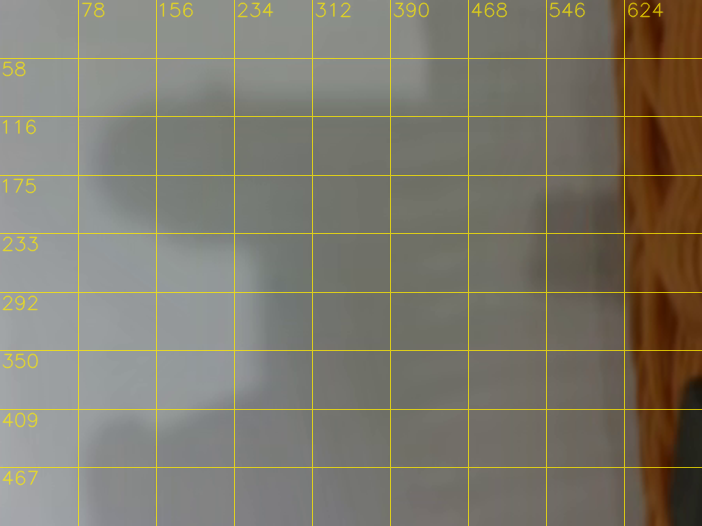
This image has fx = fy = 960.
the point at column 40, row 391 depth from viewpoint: 0.221 m
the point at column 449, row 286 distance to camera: 0.223 m
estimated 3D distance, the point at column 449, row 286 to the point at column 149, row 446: 0.077 m
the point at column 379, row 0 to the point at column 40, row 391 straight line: 0.118 m
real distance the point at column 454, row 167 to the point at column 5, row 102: 0.103 m
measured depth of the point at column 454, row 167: 0.224 m
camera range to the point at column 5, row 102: 0.221 m
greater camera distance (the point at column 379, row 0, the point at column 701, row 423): the point at column 379, row 0
